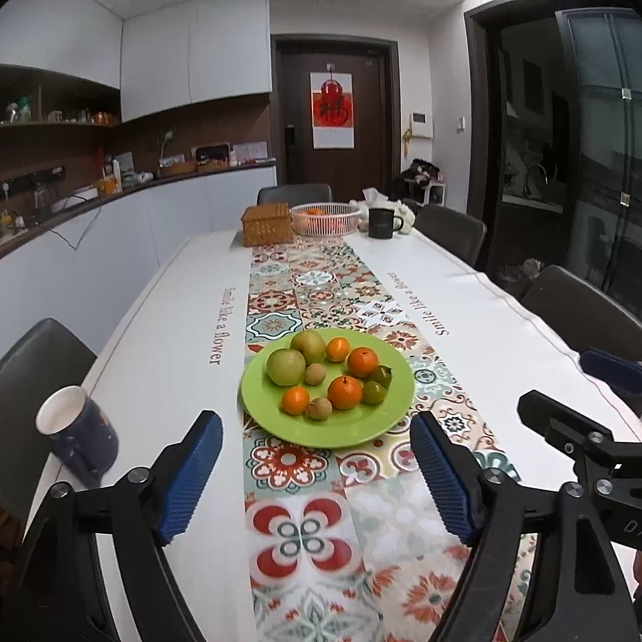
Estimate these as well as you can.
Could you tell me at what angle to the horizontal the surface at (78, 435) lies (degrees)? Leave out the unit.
83
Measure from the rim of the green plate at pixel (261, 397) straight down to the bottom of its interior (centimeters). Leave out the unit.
1.6
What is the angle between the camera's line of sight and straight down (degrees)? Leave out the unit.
58
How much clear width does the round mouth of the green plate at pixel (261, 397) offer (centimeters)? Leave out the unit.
19.3
